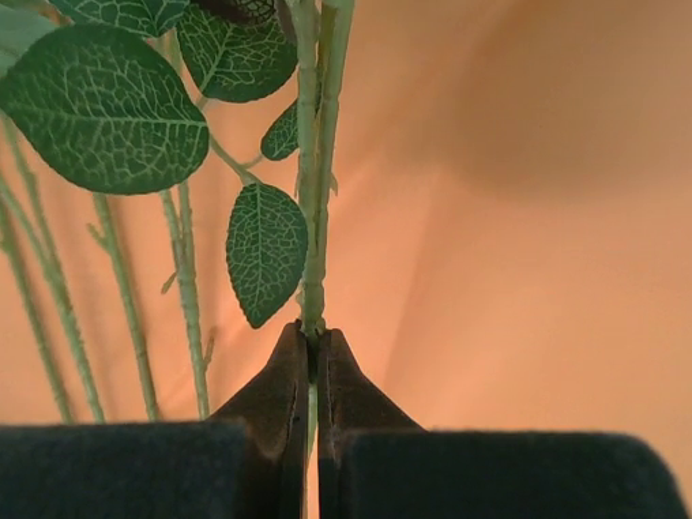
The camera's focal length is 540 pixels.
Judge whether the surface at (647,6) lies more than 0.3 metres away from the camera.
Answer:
no
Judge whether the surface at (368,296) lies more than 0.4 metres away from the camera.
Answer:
no
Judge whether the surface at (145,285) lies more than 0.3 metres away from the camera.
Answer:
no
